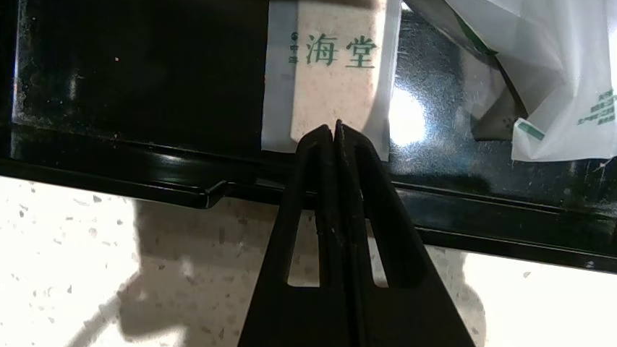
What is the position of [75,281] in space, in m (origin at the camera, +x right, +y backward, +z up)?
(-0.086, -0.170, -0.040)

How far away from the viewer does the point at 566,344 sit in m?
0.17

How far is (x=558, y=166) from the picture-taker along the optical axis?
0.16 m

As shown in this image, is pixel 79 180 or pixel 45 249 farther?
pixel 45 249

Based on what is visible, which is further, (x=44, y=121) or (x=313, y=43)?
(x=44, y=121)

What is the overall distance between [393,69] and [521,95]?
0.04 m

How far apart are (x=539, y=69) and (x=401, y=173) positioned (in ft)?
0.17

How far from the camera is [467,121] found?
159 mm

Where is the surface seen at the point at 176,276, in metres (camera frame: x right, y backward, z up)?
(-0.048, -0.170, -0.038)

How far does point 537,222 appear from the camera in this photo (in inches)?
5.68

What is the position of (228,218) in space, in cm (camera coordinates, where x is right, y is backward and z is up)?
(-2.8, -16.7, -1.6)

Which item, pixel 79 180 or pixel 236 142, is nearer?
pixel 79 180

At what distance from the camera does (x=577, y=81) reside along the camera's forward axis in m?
0.12

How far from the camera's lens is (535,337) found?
0.17 meters

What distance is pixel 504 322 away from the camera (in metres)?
0.17

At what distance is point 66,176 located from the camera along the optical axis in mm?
123

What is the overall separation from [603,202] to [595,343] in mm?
52

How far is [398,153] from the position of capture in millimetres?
161

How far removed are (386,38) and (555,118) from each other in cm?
5.2

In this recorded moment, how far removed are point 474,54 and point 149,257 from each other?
132mm

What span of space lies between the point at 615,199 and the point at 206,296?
145 mm
